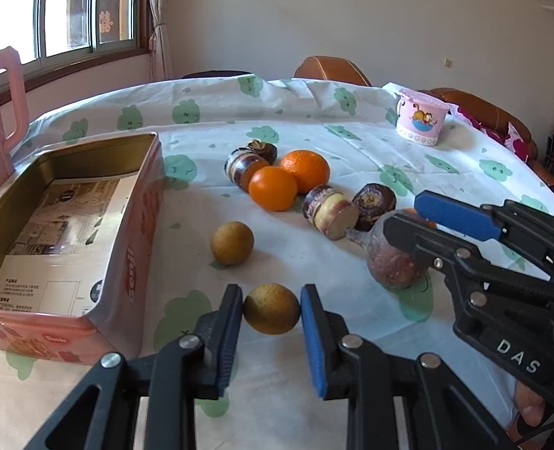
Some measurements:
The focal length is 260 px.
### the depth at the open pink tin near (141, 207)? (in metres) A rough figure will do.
~0.16 m.

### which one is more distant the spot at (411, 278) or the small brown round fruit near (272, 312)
The spot at (411, 278).

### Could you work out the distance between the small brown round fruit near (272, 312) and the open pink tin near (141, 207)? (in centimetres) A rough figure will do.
~11 cm.

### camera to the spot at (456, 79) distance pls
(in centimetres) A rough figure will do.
~207 cm.

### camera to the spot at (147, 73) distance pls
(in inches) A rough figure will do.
~71 in.

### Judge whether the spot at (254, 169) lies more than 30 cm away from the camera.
No.

